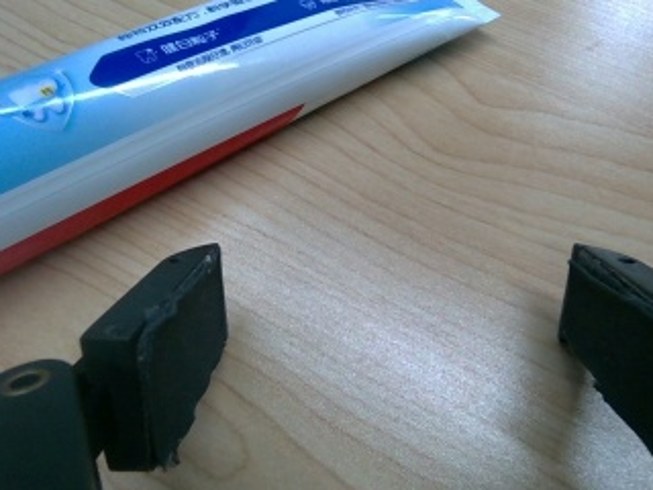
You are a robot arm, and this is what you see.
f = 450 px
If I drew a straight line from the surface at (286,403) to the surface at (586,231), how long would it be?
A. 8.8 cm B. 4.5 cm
A
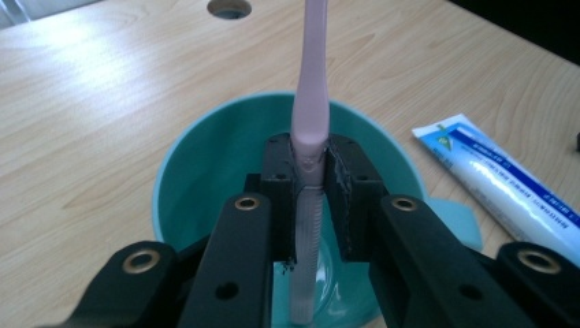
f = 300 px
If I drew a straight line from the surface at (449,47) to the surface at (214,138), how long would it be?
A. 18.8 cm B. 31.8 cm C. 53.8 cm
B
